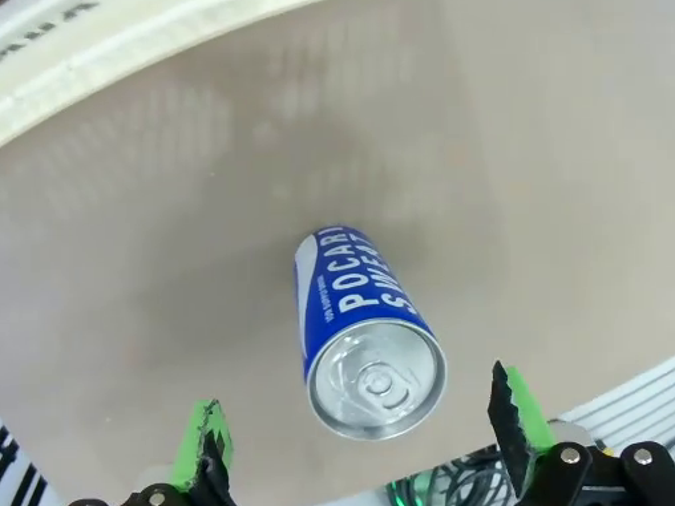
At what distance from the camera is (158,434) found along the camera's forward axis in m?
0.325

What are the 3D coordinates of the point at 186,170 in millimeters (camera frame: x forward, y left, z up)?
(272, 89, 49)

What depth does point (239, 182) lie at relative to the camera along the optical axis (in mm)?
278

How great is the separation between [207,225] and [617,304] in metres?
0.309

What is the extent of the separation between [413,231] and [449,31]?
0.127m

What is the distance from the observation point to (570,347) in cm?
34.2

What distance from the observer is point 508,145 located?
28.9 centimetres

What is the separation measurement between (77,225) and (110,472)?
0.205 m

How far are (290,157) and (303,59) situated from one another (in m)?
0.058

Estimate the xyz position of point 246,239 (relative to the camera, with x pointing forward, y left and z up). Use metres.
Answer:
(0.289, 0.055, 0.008)

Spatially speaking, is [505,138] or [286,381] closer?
[505,138]

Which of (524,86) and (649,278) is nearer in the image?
(524,86)

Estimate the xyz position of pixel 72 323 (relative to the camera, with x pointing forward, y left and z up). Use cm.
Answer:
(29.2, 18.1, -4.6)

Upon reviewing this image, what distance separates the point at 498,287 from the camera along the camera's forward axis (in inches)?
12.52

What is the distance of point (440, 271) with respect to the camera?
0.310 metres

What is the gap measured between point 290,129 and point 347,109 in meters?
0.035

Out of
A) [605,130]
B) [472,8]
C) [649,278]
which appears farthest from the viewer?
[649,278]

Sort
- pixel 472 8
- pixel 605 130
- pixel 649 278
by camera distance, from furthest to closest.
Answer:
pixel 649 278 → pixel 605 130 → pixel 472 8

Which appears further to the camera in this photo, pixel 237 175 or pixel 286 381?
pixel 286 381

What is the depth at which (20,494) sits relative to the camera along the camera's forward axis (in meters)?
0.700

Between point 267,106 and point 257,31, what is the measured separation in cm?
4.5

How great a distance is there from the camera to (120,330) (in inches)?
11.70

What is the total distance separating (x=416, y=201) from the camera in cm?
29.4
